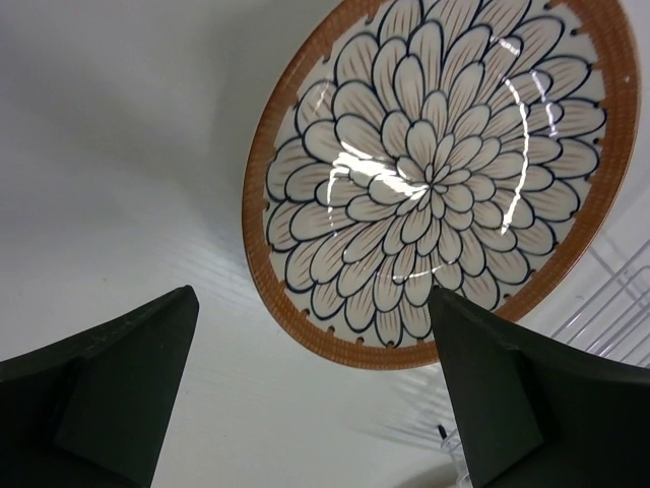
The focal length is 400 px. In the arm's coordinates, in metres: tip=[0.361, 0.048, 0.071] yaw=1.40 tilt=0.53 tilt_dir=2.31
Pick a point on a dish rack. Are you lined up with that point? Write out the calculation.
Dish rack: pixel (605, 322)
Spot straight below the gripper: (284, 248)
Gap right in the image ≈ 0.295 m
Gap up in the image ≈ -0.142 m
Image right, in the arm's axes = (cos(yaw), sin(yaw)) = (cos(1.40), sin(1.40)) = (0.170, 0.985)
Image up, in the arm's axes = (-sin(yaw), cos(yaw)) = (-0.985, 0.170)
Move = gap right × image right + gap up × image up = 0.295 × (0.170, 0.985) + (-0.142) × (-0.985, 0.170) = (0.190, 0.266) m
Goal = tip + move = (0.361, 0.048) + (0.190, 0.266) = (0.551, 0.314) m
Length of the move = √(0.190² + 0.266²) = 0.327 m
Lined up (within 0.02 m)? 0.327 ≥ 0.02, so no
